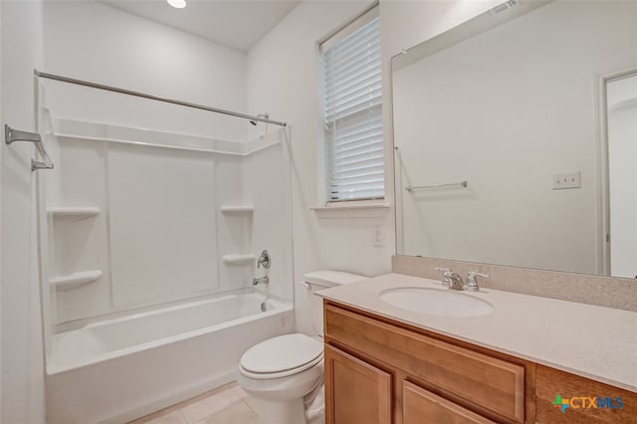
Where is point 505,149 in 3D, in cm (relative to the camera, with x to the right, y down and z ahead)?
(81, -27, 122)

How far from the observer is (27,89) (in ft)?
4.39

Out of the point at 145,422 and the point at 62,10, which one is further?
the point at 62,10

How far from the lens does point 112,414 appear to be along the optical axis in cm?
163

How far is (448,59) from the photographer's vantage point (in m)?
1.42

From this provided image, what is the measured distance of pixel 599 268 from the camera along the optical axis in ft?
3.24

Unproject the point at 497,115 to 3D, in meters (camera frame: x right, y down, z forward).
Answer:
(0.80, -0.43, 1.25)

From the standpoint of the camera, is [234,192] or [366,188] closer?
[366,188]

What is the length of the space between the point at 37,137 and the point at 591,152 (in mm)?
2096

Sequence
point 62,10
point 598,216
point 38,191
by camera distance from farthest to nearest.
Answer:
point 62,10, point 38,191, point 598,216

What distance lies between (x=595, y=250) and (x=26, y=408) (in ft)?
7.29

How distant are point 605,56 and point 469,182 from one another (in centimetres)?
62

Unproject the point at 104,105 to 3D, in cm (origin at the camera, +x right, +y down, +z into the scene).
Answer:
(-176, -88, 229)

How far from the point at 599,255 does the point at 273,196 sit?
218 cm

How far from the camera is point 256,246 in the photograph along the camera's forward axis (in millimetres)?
2914

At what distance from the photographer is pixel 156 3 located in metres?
2.29

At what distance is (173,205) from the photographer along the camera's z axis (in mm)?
2607

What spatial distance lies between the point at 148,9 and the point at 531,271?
3.24 m

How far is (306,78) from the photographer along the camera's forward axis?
222cm

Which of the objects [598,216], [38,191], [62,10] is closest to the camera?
[598,216]

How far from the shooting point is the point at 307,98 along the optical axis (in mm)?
2219

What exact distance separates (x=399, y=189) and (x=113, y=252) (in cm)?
228

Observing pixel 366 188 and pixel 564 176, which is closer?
pixel 564 176
